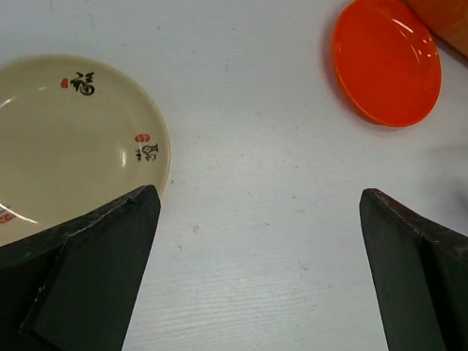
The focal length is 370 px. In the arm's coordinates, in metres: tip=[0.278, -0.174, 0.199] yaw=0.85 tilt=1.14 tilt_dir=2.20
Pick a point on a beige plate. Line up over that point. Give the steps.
Beige plate: pixel (72, 135)
Going straight down, the gripper lands at: (173, 212)
Error right in the image ≈ -0.081 m
Error up in the image ≈ 0.058 m
Image right, in the arm's axes = (cos(yaw), sin(yaw)) = (cos(0.85), sin(0.85)) = (0.660, 0.751)
Image up, in the arm's axes = (-sin(yaw), cos(yaw)) = (-0.751, 0.660)
Move = error right * image right + error up * image up = -0.081 * (0.660, 0.751) + 0.058 * (-0.751, 0.660) = (-0.097, -0.023) m
Goal = tip + move = (0.278, -0.174) + (-0.097, -0.023) = (0.181, -0.197) m
Distance to move = sqrt((-0.097)^2 + (-0.023)^2) = 0.100 m
Lined up before moving (within 0.02 m)? 0.100 >= 0.02, so no
